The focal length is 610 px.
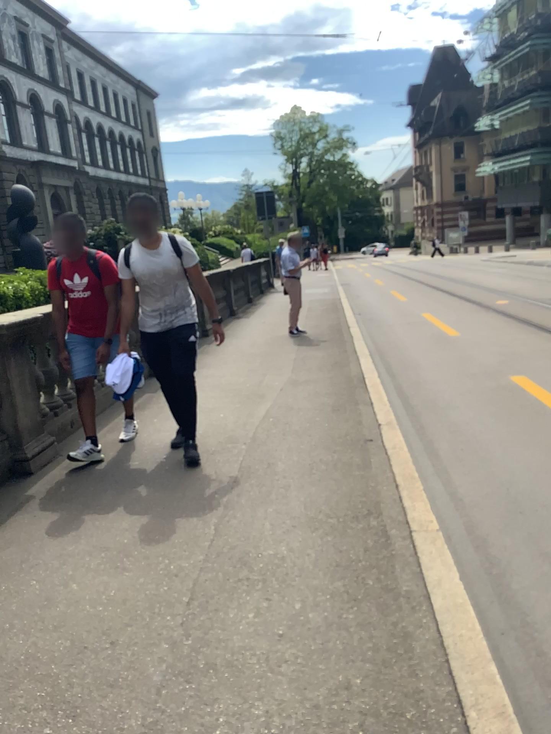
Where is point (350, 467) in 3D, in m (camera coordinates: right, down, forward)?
(0.49, 0.70, 3.89)

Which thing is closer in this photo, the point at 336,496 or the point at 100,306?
the point at 336,496

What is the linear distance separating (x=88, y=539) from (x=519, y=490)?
2445 mm

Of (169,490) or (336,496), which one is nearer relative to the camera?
(336,496)

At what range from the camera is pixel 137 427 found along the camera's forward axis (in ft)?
16.3

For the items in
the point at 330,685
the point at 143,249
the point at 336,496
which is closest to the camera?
the point at 330,685

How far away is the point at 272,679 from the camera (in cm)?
205

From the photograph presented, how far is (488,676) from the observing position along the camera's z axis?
2006mm

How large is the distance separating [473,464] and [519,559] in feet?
4.11

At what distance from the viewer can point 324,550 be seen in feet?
9.49

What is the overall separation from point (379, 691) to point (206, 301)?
2881 mm

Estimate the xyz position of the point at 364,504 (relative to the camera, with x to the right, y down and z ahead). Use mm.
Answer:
(499, 807, 3350)

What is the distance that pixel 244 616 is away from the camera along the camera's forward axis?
2420mm

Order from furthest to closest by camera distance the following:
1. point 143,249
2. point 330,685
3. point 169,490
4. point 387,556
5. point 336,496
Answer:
point 143,249 > point 169,490 > point 336,496 > point 387,556 > point 330,685

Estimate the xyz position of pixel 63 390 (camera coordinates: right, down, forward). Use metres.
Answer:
(-1.56, 0.23, 4.47)

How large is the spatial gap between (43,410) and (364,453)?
230 cm

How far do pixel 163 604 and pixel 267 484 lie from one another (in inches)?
51.1

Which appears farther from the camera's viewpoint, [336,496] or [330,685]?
[336,496]

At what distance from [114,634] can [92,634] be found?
93 mm

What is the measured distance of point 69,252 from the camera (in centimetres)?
421

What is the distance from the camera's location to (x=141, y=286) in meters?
4.25

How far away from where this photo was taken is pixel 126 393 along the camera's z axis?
422 cm

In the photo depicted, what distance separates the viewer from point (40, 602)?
8.59ft
